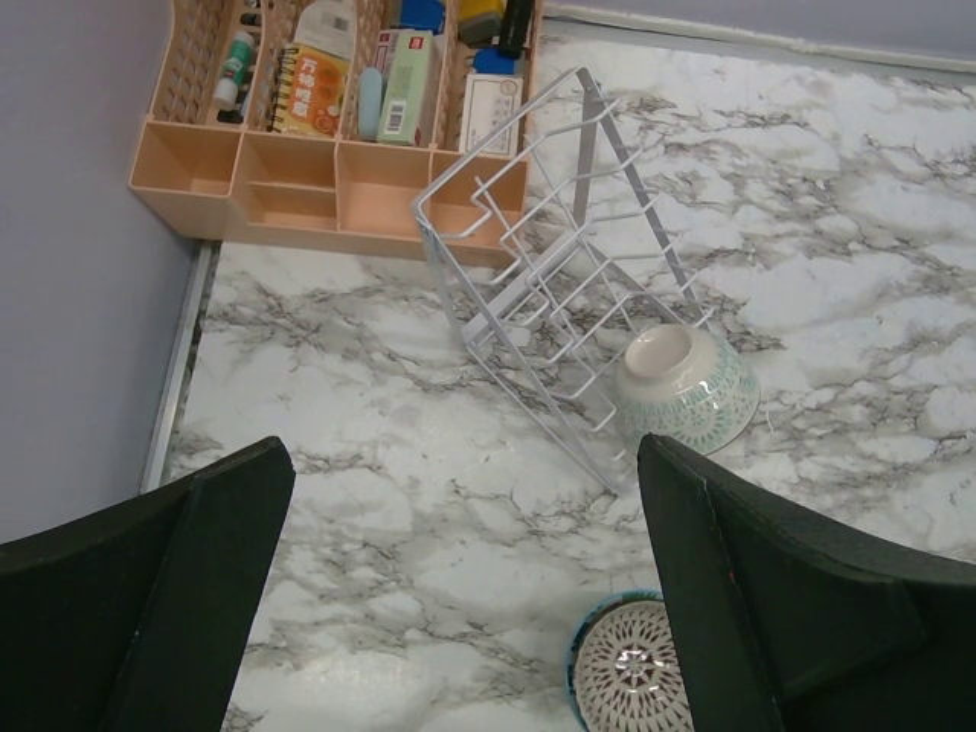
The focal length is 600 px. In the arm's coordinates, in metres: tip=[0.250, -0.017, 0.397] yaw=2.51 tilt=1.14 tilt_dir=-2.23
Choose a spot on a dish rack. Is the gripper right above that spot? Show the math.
Dish rack: pixel (546, 321)
Spot straight below the gripper: (461, 511)
Gap right in the picture ~ 0.078 m
Gap up in the picture ~ 0.174 m
Picture right, in the arm's axes = (cos(yaw), sin(yaw)) = (cos(2.51), sin(2.51)) = (-0.807, 0.590)
Picture up, in the arm's axes = (-sin(yaw), cos(yaw)) = (-0.590, -0.807)
Move = gap right * picture right + gap up * picture up = 0.078 * (-0.807, 0.590) + 0.174 * (-0.590, -0.807) = (-0.166, -0.094) m
Goal = tip + move = (0.250, -0.017) + (-0.166, -0.094) = (0.084, -0.111) m
Length of the move = sqrt((-0.166)**2 + (-0.094)**2) = 0.191 m
Lined up (within 0.02 m)? 0.191 >= 0.02, so no
